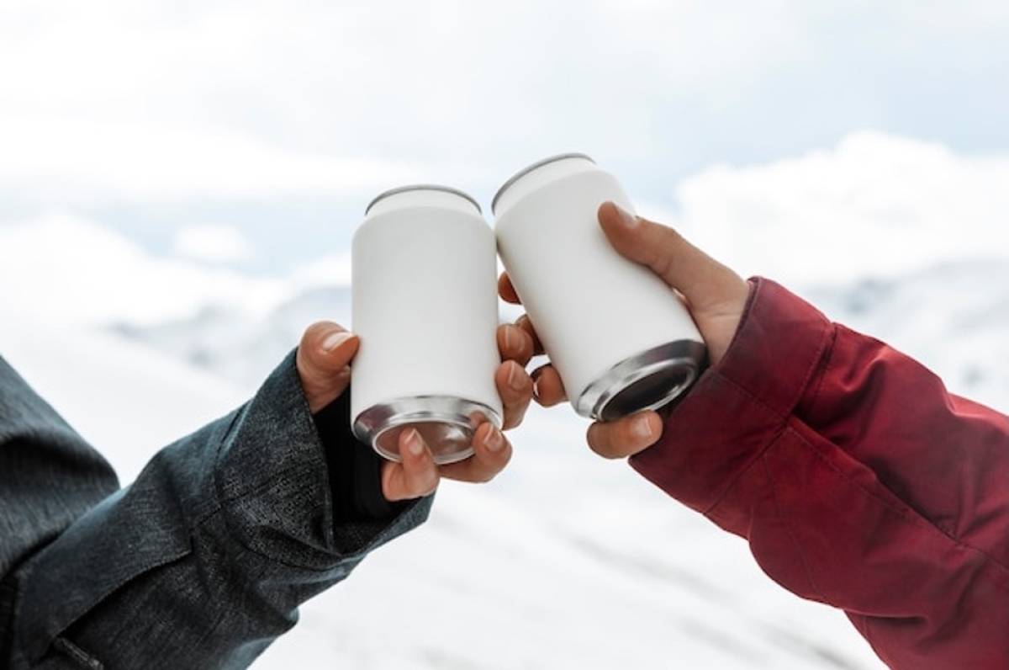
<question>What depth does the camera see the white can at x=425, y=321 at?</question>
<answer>The white can at x=425, y=321 sits about 76.9 cm away.</answer>
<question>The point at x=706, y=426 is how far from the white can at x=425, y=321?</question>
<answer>15.6 cm or so.</answer>
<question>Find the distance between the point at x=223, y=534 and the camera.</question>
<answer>I'd say 89.7 cm.</answer>
